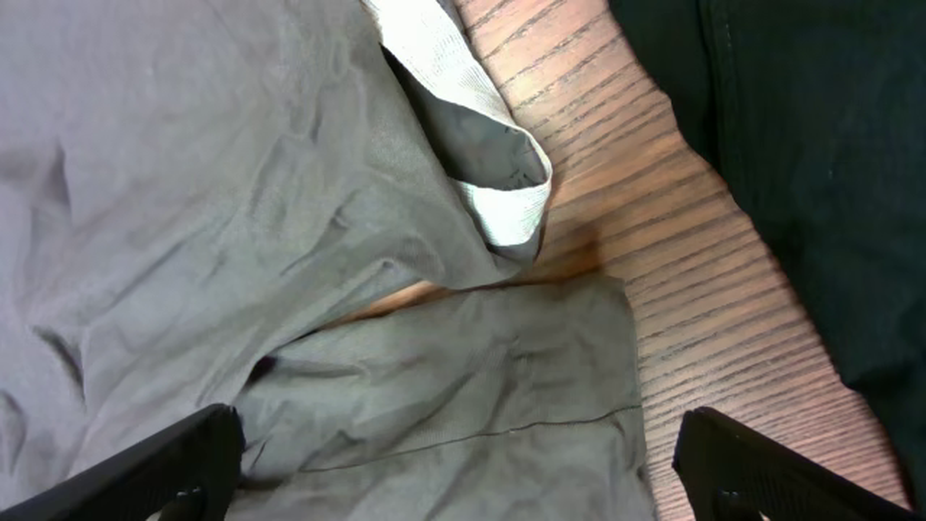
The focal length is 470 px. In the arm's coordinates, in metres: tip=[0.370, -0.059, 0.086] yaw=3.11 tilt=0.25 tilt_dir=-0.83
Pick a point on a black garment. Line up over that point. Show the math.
Black garment: pixel (810, 172)
Where the gripper would land: (501, 293)
Error right in the picture ≈ 0.098 m
Error up in the picture ≈ 0.048 m
Picture right, in the arm's axes = (cos(yaw), sin(yaw)) = (cos(3.11), sin(3.11)) = (-1.000, 0.032)
Picture up, in the arm's axes = (-sin(yaw), cos(yaw)) = (-0.032, -1.000)
Move = error right × picture right + error up × picture up = 0.098 × (-1.000, 0.032) + 0.048 × (-0.032, -1.000) = (-0.100, -0.045) m
Goal = tip + move = (0.370, -0.059) + (-0.100, -0.045) = (0.270, -0.104) m
Length of the move = √((-0.100)² + (-0.045)²) = 0.110 m
Lined up already (within 0.02 m)? 0.110 ≥ 0.02, so no
